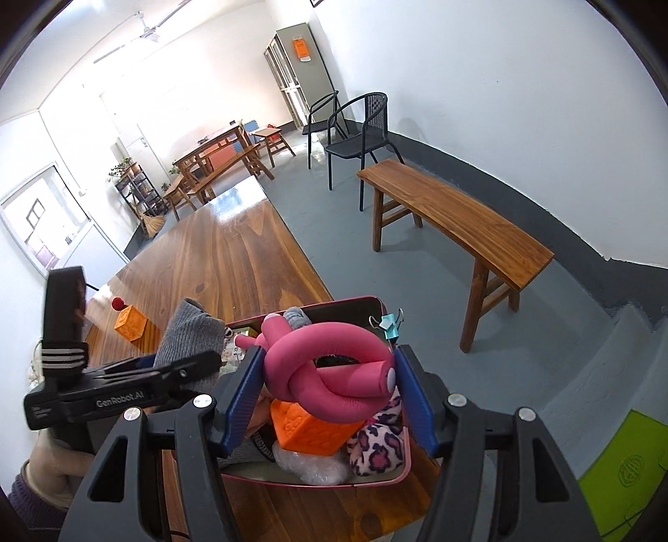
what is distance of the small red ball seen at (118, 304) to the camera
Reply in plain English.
The camera is 0.552 metres from the small red ball seen at (118, 304).

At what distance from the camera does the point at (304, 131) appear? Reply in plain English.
Approximately 2.363 metres.

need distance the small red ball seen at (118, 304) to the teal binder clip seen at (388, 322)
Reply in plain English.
About 0.730 metres apart.

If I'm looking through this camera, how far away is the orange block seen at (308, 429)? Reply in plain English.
Depth: 0.172 metres.

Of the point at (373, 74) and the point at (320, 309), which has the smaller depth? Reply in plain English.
the point at (320, 309)

